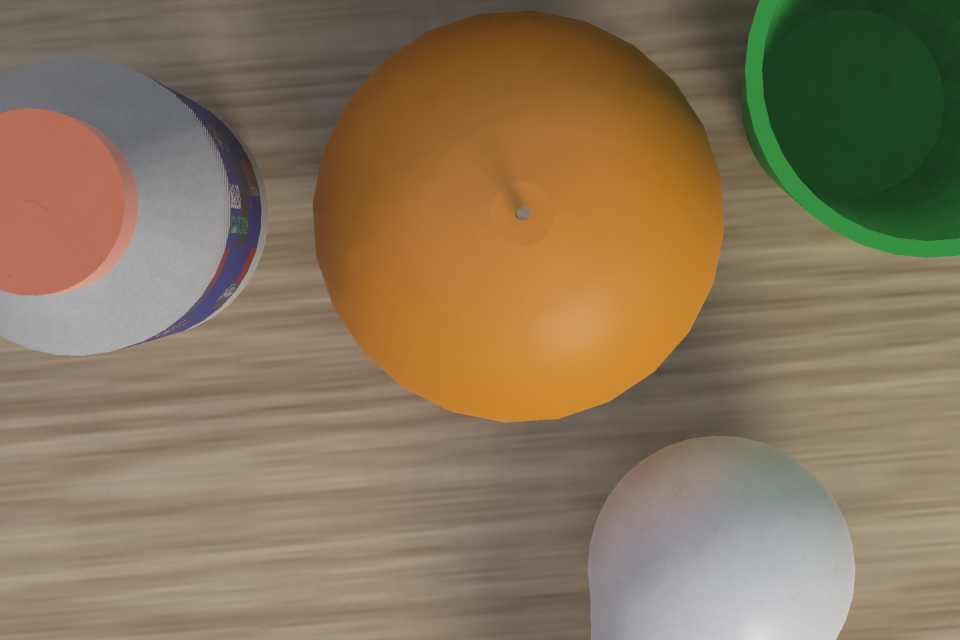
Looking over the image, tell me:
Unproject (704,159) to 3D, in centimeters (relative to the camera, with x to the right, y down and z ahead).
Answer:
(4.3, -3.0, 38.4)

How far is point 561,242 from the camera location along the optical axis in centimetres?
36.4

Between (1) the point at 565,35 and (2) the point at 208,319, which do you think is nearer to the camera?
(1) the point at 565,35

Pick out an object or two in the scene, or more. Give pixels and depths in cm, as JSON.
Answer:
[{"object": "bottle", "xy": [118, 209], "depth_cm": 32.4}]

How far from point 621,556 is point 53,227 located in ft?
0.444

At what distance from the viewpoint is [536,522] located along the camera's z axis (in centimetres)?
44.0

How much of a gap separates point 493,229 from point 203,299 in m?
0.057

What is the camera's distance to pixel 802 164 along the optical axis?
0.433 m

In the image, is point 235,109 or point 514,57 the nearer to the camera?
point 514,57

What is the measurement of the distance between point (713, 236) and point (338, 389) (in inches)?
3.84

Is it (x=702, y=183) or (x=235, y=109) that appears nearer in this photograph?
(x=702, y=183)

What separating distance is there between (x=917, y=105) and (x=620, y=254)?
0.330ft

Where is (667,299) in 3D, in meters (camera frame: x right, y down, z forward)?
(0.035, -0.004, 0.377)

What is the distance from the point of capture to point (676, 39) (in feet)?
1.432

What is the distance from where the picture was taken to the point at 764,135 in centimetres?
35.8

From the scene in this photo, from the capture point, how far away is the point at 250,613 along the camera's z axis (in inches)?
17.34

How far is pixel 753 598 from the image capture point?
1.268 feet

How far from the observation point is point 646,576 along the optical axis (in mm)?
392
